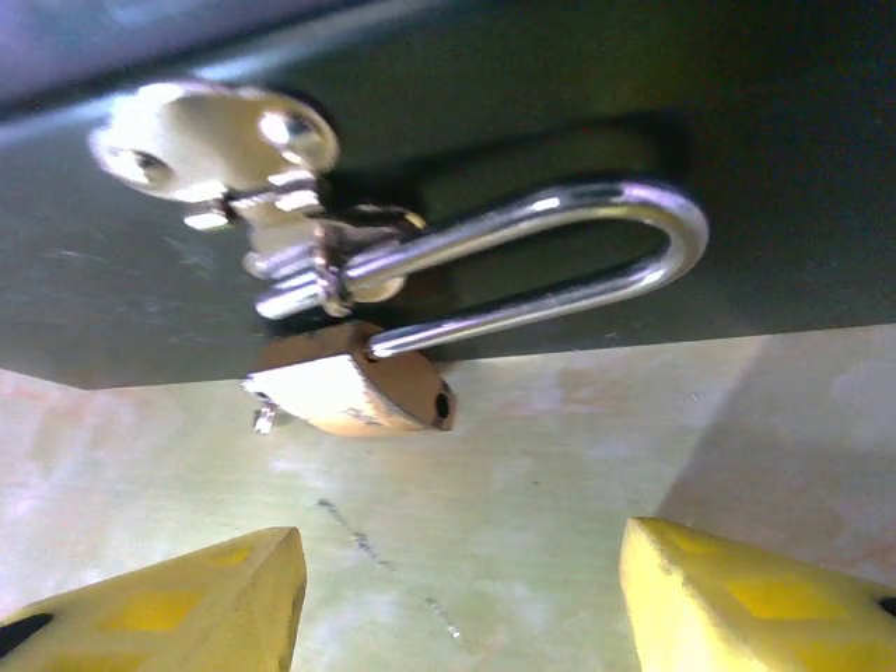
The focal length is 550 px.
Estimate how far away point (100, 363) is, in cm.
12.5
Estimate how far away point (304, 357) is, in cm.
9.2
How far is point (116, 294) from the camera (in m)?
0.09
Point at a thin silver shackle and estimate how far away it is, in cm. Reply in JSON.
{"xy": [648, 203], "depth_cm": 5.5}
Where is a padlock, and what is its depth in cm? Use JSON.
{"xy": [322, 377], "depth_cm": 9.2}
